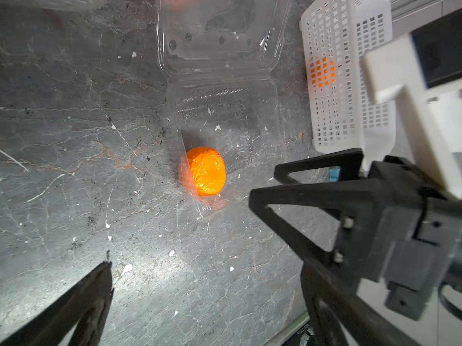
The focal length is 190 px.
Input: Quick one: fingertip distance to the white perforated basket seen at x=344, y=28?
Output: 42.6 centimeters
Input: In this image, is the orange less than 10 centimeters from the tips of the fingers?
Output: no
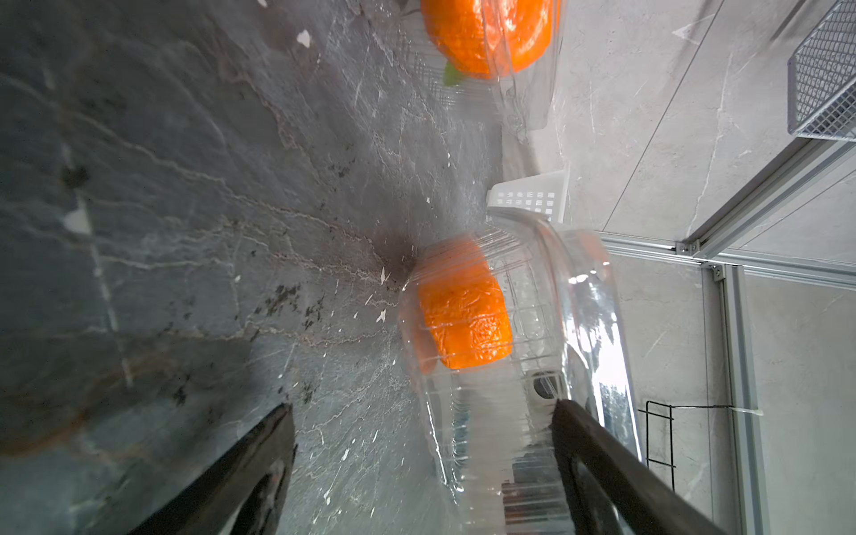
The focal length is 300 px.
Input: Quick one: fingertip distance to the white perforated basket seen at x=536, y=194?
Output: 36.5 centimeters
